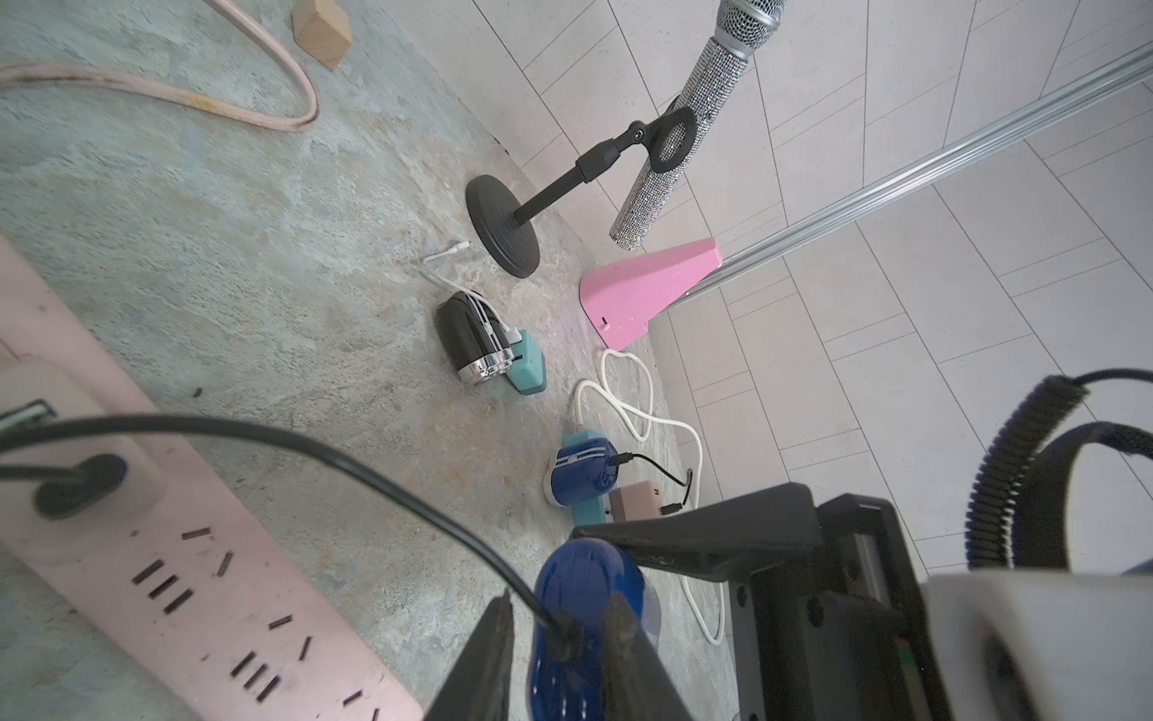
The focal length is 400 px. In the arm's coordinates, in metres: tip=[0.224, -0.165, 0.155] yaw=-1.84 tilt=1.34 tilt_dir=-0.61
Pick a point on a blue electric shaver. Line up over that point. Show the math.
Blue electric shaver: at (587, 581)
Spot straight below the gripper: (268, 658)
Offset right in the image ~ 0.024 m
Offset up in the image ~ 0.011 m
Image right, in the arm's axes = (cos(yaw), sin(yaw)) = (cos(-1.84), sin(-1.84)) = (-0.266, -0.964)
Image up, in the arm's axes = (-sin(yaw), cos(yaw)) = (0.964, -0.266)
Move = offset right * image right + offset up * image up = 0.024 * (-0.266, -0.964) + 0.011 * (0.964, -0.266) = (0.004, -0.026) m
Target = tip + move = (0.224, -0.165) + (0.004, -0.026) = (0.228, -0.191) m
Length of the move = sqrt(0.004**2 + (-0.026)**2) = 0.026 m
Lined up before moving (within 0.02 m)? 0.026 >= 0.02, so no
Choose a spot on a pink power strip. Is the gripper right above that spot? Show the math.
Pink power strip: at (187, 562)
Spot straight below the gripper: (268, 658)
Offset right in the image ~ -0.041 m
Offset up in the image ~ 0.023 m
Image right, in the arm's axes = (cos(yaw), sin(yaw)) = (cos(-1.84), sin(-1.84)) = (-0.266, -0.964)
Image up, in the arm's axes = (-sin(yaw), cos(yaw)) = (0.964, -0.266)
Move = offset right * image right + offset up * image up = -0.041 * (-0.266, -0.964) + 0.023 * (0.964, -0.266) = (0.033, 0.033) m
Target = tip + move = (0.224, -0.165) + (0.033, 0.033) = (0.257, -0.132) m
Length of the move = sqrt(0.033**2 + 0.033**2) = 0.047 m
Lined up (within 0.02 m)? 0.047 >= 0.02, so no
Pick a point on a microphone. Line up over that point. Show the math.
Microphone: at (680, 124)
Spot straight below the gripper: (268, 658)
Offset right in the image ~ 0.102 m
Offset up in the image ~ 0.391 m
Image right, in the arm's axes = (cos(yaw), sin(yaw)) = (cos(-1.84), sin(-1.84)) = (-0.266, -0.964)
Image up, in the arm's axes = (-sin(yaw), cos(yaw)) = (0.964, -0.266)
Move = offset right * image right + offset up * image up = 0.102 * (-0.266, -0.964) + 0.391 * (0.964, -0.266) = (0.350, -0.202) m
Target = tip + move = (0.224, -0.165) + (0.350, -0.202) = (0.574, -0.367) m
Length of the move = sqrt(0.350**2 + (-0.202)**2) = 0.404 m
Lined up before moving (within 0.02 m)? 0.404 >= 0.02, so no
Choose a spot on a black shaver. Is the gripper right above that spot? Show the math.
Black shaver: at (468, 337)
Spot straight below the gripper: (268, 658)
Offset right in the image ~ 0.054 m
Offset up in the image ~ 0.202 m
Image right, in the arm's axes = (cos(yaw), sin(yaw)) = (cos(-1.84), sin(-1.84)) = (-0.266, -0.964)
Image up, in the arm's axes = (-sin(yaw), cos(yaw)) = (0.964, -0.266)
Move = offset right * image right + offset up * image up = 0.054 * (-0.266, -0.964) + 0.202 * (0.964, -0.266) = (0.180, -0.106) m
Target = tip + move = (0.224, -0.165) + (0.180, -0.106) = (0.404, -0.271) m
Length of the move = sqrt(0.180**2 + (-0.106)**2) = 0.209 m
Lined up (within 0.02 m)? 0.209 >= 0.02, so no
